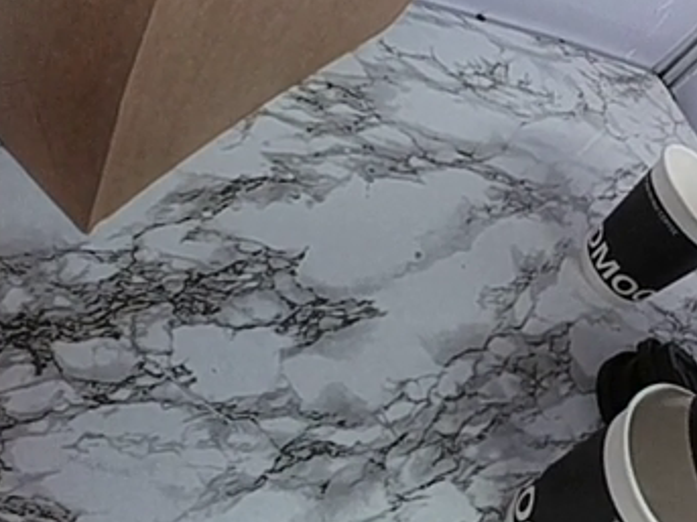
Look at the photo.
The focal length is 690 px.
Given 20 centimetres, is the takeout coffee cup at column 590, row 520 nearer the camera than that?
no
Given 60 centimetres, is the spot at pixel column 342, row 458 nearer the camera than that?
yes
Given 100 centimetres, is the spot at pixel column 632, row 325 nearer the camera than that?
yes
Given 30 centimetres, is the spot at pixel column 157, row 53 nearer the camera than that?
yes
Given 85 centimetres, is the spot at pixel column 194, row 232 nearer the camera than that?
yes
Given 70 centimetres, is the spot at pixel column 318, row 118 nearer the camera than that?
yes
